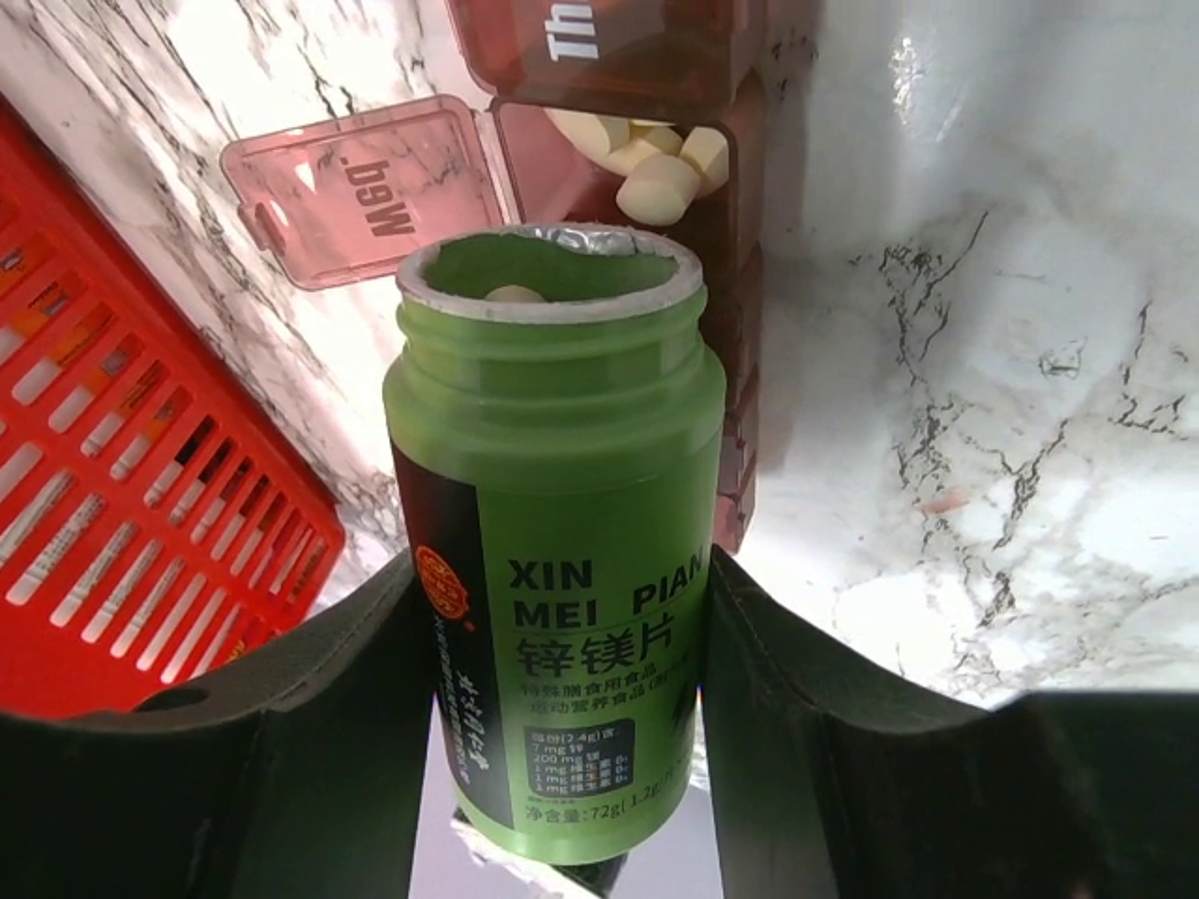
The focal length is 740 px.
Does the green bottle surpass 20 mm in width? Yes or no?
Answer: Yes.
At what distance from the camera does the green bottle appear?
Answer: 88 mm.
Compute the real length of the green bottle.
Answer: 108 mm.
